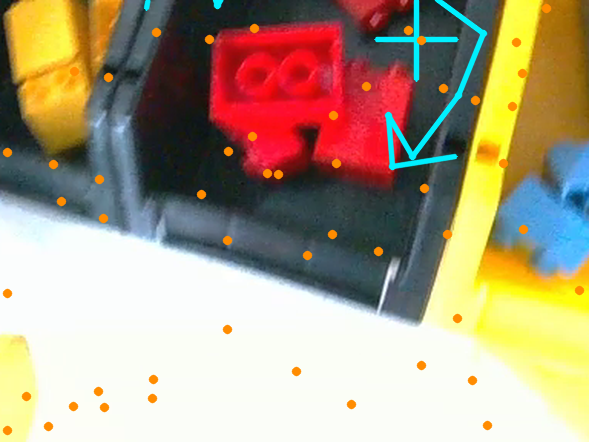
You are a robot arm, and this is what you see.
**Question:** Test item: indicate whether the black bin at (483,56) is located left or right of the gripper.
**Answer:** right

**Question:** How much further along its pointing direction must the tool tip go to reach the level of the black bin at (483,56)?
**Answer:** 11.3 centimeters

